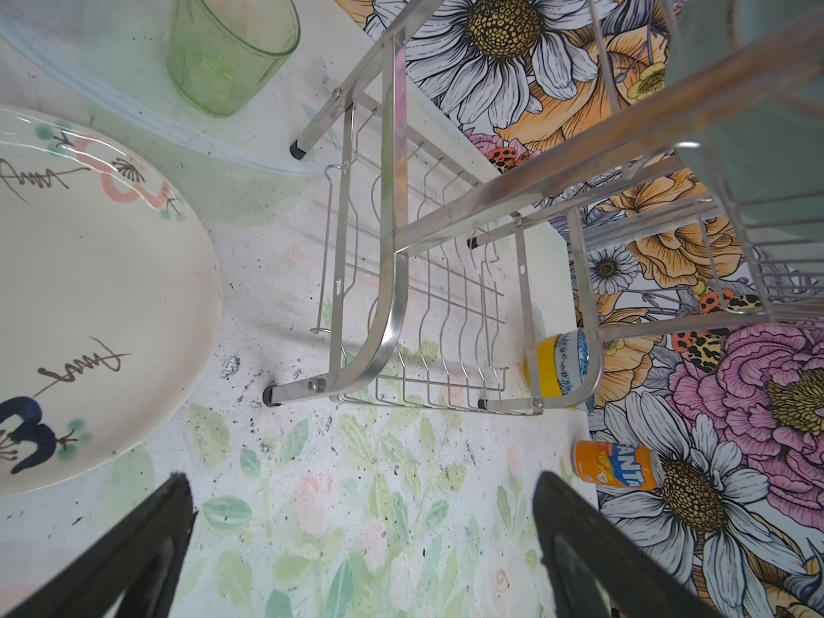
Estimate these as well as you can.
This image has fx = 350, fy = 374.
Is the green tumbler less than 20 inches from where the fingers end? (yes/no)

Yes.

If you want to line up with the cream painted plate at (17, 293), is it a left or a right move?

Left.

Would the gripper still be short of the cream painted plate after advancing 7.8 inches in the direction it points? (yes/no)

No.

